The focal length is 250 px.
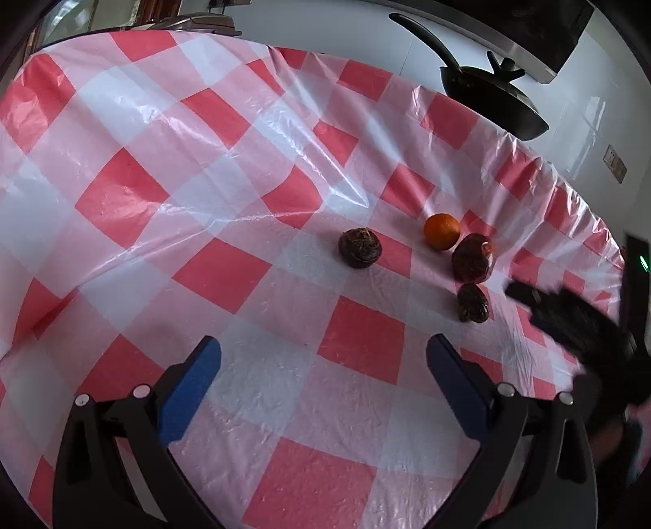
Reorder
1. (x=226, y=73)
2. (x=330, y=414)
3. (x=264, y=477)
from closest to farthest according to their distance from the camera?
(x=264, y=477) < (x=330, y=414) < (x=226, y=73)

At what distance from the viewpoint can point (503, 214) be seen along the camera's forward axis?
264 millimetres

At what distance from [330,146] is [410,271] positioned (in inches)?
6.72

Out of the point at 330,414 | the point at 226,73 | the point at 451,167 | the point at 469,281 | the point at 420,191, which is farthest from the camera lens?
the point at 420,191

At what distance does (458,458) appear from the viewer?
11.0cm

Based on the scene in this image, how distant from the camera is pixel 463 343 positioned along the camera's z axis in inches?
7.29

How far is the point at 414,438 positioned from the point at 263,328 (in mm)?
117

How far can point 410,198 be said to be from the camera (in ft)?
0.965

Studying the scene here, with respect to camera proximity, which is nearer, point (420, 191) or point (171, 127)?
point (171, 127)

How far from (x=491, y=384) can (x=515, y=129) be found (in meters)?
0.585

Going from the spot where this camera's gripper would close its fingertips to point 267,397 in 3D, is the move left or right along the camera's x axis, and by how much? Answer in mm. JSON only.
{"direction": "left", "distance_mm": 30}

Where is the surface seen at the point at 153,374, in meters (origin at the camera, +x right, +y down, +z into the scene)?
(-0.094, 0.059, 0.105)

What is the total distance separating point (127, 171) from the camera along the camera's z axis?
0.119 m

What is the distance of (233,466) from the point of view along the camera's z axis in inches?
3.41

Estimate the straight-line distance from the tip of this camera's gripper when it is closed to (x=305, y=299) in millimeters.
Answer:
48

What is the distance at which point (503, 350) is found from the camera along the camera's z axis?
0.192 m

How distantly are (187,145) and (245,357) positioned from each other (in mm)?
146

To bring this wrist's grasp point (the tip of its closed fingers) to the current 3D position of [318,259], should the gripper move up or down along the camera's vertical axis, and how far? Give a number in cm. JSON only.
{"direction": "up", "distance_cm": 4.2}

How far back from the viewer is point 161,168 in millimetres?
136

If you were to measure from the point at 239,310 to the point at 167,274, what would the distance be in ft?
0.201

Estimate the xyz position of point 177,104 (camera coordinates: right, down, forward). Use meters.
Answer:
(-0.103, -0.114, 0.125)

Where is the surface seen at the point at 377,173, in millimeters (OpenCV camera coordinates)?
(65, -115, 289)

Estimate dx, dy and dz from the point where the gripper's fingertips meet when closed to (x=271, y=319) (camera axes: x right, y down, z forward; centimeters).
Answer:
(-3.4, -0.2, 2.5)

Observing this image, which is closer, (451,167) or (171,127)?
(171,127)

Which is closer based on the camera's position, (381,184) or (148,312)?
(148,312)

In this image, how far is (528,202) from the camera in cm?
23.3

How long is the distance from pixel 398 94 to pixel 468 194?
151 mm
